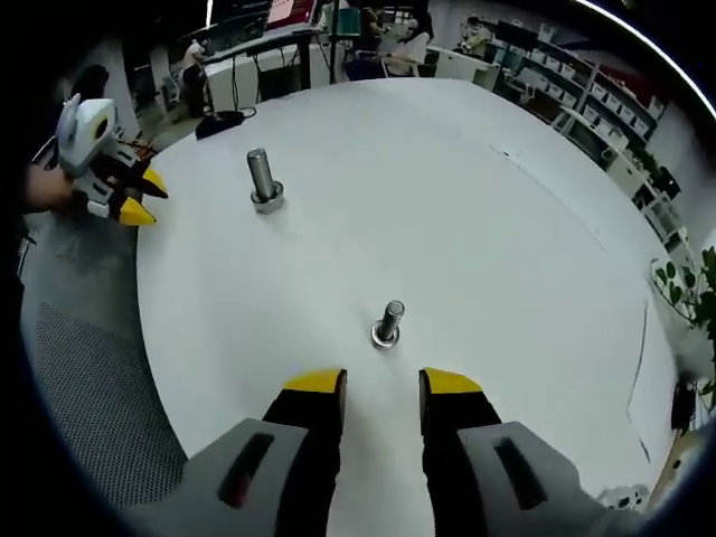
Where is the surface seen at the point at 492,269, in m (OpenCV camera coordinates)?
(0.118, 0.002, 0.213)

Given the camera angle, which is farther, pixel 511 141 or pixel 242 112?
pixel 511 141

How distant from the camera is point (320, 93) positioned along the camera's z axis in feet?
1.512

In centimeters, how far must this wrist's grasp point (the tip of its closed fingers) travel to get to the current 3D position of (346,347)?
4.9

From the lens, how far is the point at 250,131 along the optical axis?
34.2 cm

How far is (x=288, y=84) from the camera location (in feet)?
4.538

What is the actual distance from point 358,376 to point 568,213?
40.0 cm

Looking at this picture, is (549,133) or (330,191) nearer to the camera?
(330,191)

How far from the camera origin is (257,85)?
52.18 inches

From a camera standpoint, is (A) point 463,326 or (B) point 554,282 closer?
(A) point 463,326

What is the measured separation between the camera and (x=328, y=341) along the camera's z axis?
0.548 feet

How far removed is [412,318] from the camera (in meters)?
0.182

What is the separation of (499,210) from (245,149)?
38.6cm

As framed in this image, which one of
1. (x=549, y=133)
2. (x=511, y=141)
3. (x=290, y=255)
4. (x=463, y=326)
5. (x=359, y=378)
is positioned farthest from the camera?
(x=549, y=133)

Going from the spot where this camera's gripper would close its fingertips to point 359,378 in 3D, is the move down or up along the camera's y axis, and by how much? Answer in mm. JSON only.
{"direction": "down", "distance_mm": 23}

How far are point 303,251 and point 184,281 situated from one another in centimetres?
13.2

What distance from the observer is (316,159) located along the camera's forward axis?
11.33 inches

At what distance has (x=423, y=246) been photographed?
0.220 metres

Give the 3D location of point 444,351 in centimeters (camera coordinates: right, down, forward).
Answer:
(5.5, 6.5, 16.8)

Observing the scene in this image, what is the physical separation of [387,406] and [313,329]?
7.9 centimetres

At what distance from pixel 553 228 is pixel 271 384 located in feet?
1.223

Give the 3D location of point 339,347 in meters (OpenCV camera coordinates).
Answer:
(-0.025, 0.059, 0.165)

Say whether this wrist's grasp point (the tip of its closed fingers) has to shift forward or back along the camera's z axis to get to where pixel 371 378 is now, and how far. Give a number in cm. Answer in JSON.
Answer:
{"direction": "forward", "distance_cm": 2.7}

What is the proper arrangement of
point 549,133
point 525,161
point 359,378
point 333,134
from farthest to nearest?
point 549,133 → point 525,161 → point 333,134 → point 359,378

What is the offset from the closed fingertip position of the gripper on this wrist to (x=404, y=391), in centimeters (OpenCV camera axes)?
(1.1, 3.3, 2.3)

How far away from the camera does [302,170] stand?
0.273 m

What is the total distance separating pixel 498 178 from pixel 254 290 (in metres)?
0.349
